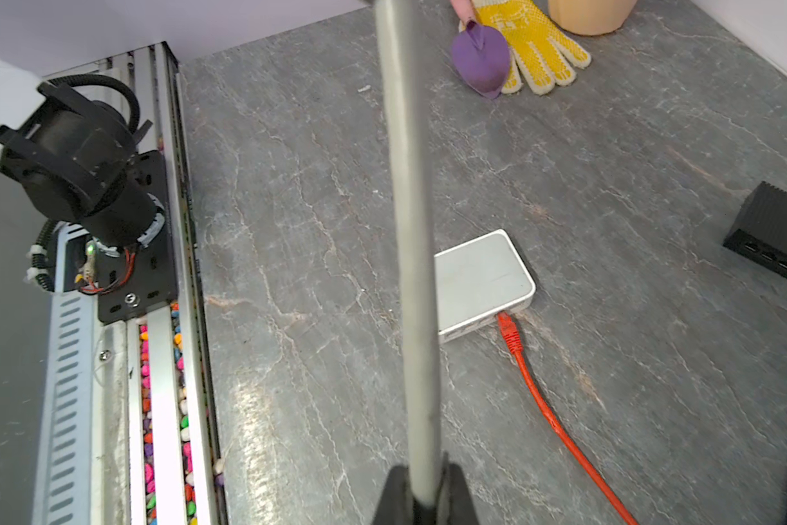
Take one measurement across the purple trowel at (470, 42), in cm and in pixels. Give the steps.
True span ≈ 6.5 cm
Edges: (451, 58), (491, 27)
Span in pixels = √((491 − 451)² + (58 − 27)²) = 51 px
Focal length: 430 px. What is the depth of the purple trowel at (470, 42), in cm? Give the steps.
Depth = focal length × true span / span in pixels = 430 × 6.5 / 51 = 54.8 cm
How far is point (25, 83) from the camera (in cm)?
33.6
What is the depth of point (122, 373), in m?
0.387
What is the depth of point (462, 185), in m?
0.469
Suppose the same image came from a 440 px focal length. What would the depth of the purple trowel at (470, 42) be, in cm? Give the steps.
Depth = focal length × true span / span in pixels = 440 × 6.5 / 51 = 56.1 cm
